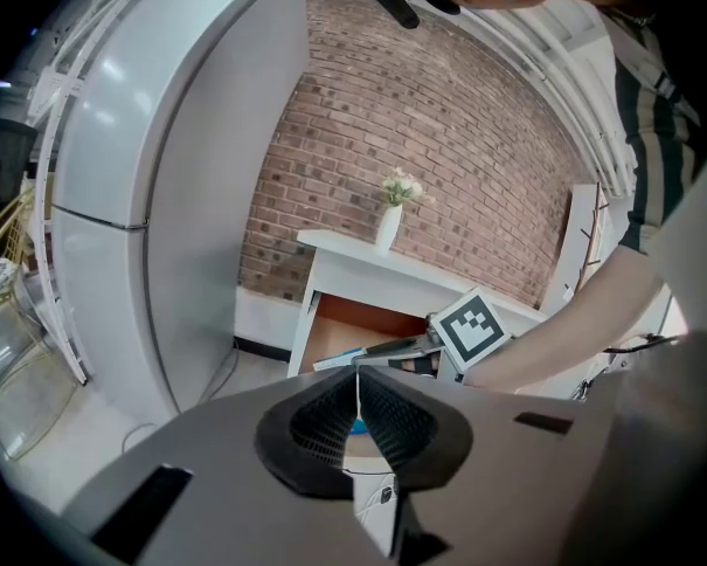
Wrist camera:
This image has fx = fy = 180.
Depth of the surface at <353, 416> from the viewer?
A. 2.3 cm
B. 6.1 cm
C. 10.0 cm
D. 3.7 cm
C
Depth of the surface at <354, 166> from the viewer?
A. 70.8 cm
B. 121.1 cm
A
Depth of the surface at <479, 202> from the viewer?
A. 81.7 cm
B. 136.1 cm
A
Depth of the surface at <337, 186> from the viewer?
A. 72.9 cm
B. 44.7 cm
A
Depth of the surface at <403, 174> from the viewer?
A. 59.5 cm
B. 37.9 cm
A
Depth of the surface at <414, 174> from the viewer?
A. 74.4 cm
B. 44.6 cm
A
